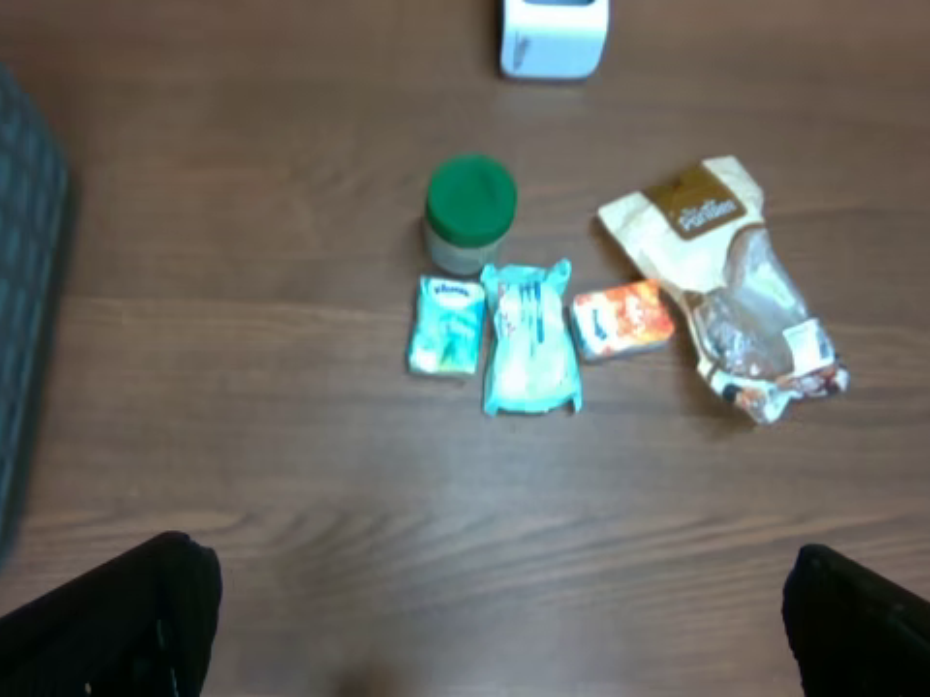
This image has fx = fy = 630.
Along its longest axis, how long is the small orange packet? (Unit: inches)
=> 3.0 in
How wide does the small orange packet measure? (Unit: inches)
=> 2.1 in
